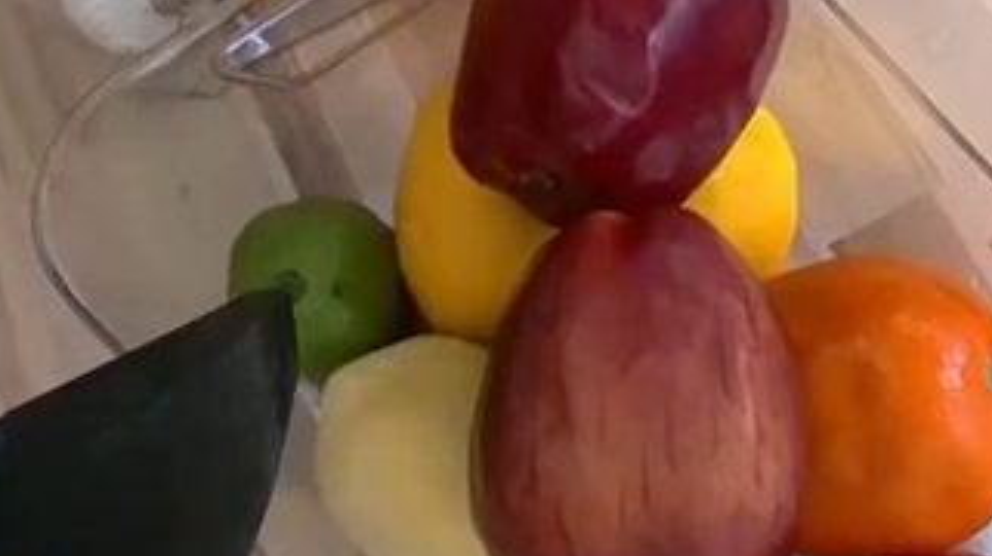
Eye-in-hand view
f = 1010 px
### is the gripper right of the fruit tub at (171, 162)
yep

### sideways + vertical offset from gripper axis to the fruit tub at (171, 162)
left: 13.8 centimeters / down: 5.2 centimeters

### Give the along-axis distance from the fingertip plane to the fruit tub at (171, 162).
about 19.2 centimeters

